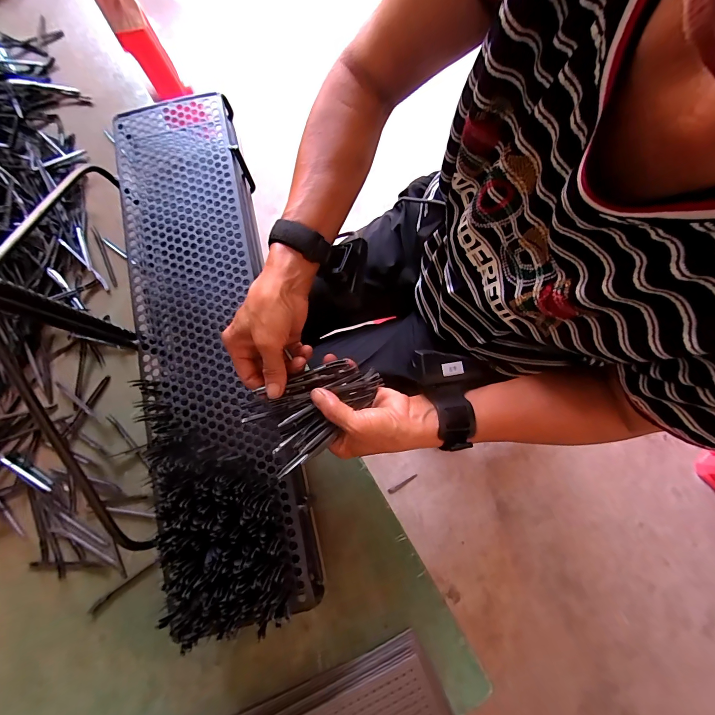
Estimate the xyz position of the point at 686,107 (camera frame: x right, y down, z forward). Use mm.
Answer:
(140, -107, 146)

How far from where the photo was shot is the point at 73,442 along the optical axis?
17.43 inches

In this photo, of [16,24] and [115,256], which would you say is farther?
[16,24]

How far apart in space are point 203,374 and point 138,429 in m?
0.159

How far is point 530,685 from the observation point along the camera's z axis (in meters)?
0.899

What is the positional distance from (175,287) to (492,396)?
0.364 m

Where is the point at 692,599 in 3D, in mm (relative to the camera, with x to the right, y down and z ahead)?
(850, 613, 865)

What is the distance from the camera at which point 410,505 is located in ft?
3.145

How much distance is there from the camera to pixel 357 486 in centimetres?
42.9

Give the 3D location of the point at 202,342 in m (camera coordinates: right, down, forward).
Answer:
(-0.173, -0.017, 0.379)

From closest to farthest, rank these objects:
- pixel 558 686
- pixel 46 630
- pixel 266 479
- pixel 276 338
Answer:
pixel 276 338 < pixel 266 479 < pixel 46 630 < pixel 558 686

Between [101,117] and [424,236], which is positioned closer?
[424,236]

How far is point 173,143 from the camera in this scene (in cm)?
41.7

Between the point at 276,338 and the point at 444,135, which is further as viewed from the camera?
the point at 444,135

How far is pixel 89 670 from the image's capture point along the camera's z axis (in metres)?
0.400

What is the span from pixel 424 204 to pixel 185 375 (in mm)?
361

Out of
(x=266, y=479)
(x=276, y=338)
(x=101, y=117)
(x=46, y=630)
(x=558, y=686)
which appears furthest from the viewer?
(x=558, y=686)

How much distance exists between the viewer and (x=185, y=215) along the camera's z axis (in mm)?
407

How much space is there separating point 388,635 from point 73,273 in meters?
0.624

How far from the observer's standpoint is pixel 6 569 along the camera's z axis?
1.369 ft

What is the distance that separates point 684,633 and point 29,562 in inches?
55.17

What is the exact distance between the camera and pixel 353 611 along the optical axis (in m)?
0.403

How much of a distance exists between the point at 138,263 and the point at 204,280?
81 mm
